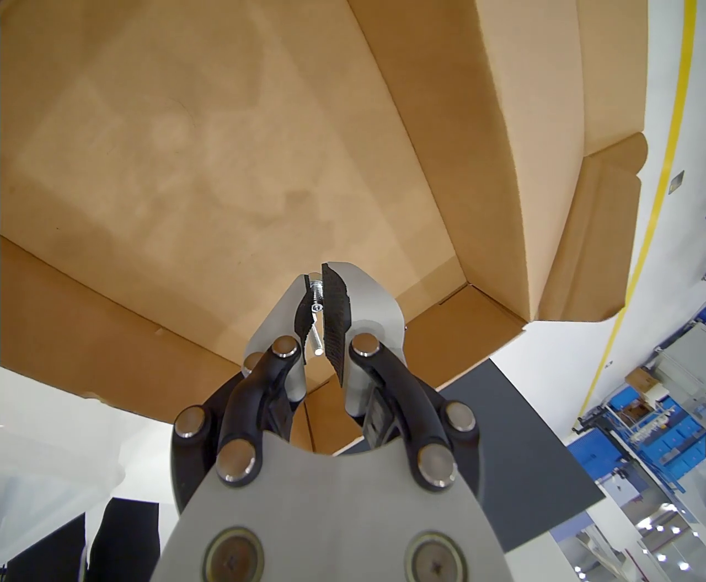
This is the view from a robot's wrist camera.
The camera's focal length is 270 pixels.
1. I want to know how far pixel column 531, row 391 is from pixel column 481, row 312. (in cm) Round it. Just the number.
340
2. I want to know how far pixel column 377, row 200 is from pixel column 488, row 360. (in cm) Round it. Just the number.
82
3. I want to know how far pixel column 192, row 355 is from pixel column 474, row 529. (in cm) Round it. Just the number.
19
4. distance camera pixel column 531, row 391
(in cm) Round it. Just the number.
274
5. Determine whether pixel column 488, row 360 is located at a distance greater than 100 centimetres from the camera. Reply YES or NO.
NO.
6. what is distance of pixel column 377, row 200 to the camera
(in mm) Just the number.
177
